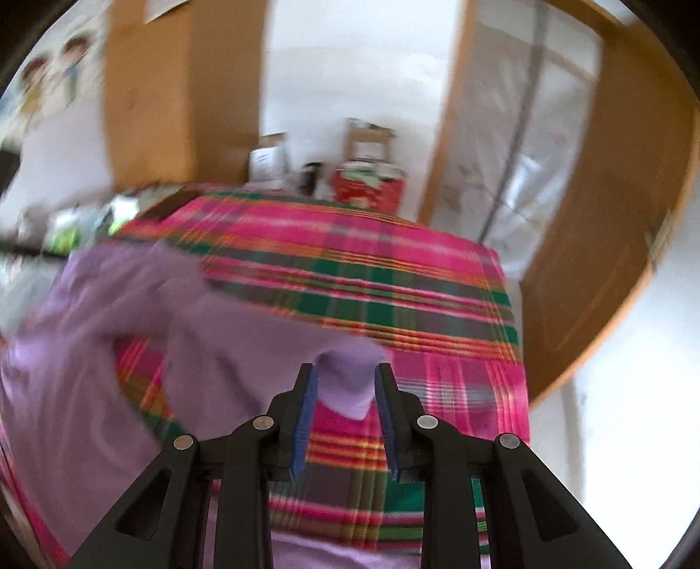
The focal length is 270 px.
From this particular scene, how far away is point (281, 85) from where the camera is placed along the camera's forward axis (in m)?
1.066

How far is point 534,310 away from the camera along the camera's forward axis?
1263mm

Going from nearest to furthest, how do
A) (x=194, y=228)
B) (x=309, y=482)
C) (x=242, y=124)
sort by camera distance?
(x=309, y=482) → (x=194, y=228) → (x=242, y=124)

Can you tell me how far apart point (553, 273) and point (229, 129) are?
5.949ft

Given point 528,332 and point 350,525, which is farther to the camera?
point 528,332

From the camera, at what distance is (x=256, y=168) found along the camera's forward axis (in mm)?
1278

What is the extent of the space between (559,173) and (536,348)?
3.465 ft

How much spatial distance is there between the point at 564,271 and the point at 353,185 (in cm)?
110.2

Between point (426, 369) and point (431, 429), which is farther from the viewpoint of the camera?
point (426, 369)

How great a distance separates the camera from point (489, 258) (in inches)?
17.43

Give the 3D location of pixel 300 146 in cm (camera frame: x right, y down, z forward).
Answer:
(-26.4, -84.3, 128.8)

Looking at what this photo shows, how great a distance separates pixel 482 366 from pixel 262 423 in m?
0.265

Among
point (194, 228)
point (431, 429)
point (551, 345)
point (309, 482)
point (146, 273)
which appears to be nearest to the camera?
point (431, 429)

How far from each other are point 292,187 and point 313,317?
120.7 centimetres

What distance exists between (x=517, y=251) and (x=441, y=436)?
1.909 metres

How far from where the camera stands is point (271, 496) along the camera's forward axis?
0.536ft

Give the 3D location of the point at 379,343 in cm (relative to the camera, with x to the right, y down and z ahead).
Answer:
(3.2, 4.6, 28.4)

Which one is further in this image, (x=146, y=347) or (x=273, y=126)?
(x=273, y=126)

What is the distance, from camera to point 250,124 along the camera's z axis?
114.9 cm

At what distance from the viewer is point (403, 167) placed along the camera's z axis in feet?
3.971

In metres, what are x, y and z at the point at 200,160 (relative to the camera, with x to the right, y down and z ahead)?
(-0.650, -0.612, 0.931)

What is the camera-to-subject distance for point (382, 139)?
104.5 cm

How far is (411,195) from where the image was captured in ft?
4.229
